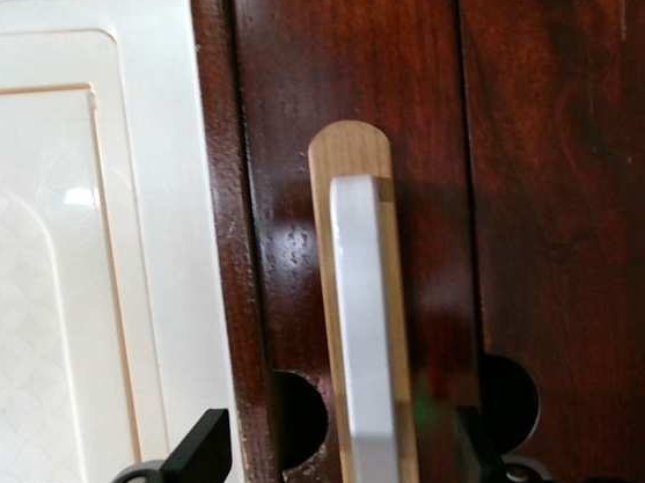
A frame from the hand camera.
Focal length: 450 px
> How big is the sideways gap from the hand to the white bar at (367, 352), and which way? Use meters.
0.011 m to the right
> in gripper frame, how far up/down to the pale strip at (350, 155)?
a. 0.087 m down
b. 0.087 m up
b. 0.087 m up
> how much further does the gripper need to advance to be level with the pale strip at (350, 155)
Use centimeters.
1.2 cm
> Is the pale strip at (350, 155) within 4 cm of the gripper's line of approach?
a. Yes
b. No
b. No
